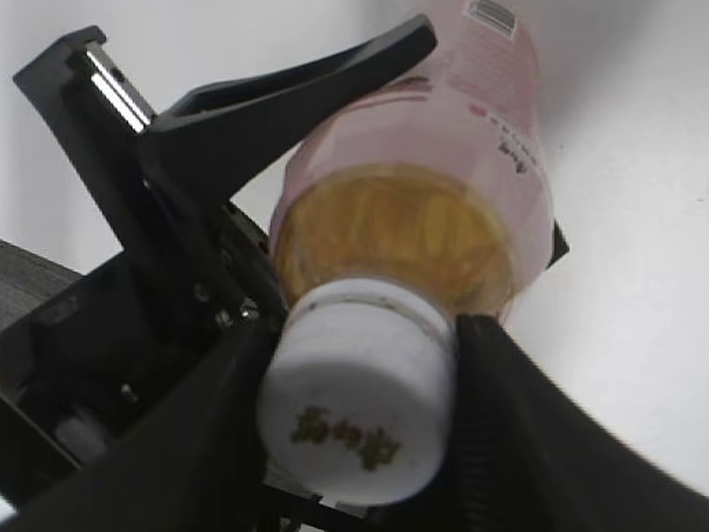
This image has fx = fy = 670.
Can you see the cap? Yes or no? yes
distance camera the bottle at (417, 212)
Use a full sentence. From the look of it, the bottle at (417, 212) is 11.4 centimetres from the camera.
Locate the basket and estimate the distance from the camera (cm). I don't see the basket anywhere in the frame.
Figure out whether the spot at (82, 138) or the spot at (193, 70) is nearer the camera. Use a full sentence. Comparing the spot at (193, 70) with the spot at (82, 138), the nearer to the camera is the spot at (82, 138).
What depth would a depth sensor at the camera report for the spot at (688, 516)? Use a full sentence. The camera is separated from the spot at (688, 516) by 6.5 centimetres.
